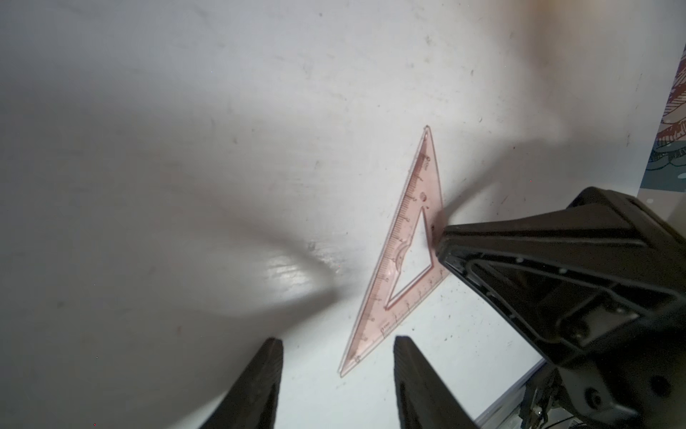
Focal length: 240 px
> How far does the spot at pixel [479, 117] lie from the point of view of this shot in cm?
~13.1 centimeters.
> From this vantage point, how far off is the spot at pixel [240, 200] in cm?
~7.7 centimeters.
> between the spot at pixel [333, 340] and the spot at pixel [223, 64] which is further from camera
The spot at pixel [333, 340].
> Which would the camera see as farther away: the spot at pixel [371, 117] or the spot at pixel [471, 228]?
The spot at pixel [471, 228].
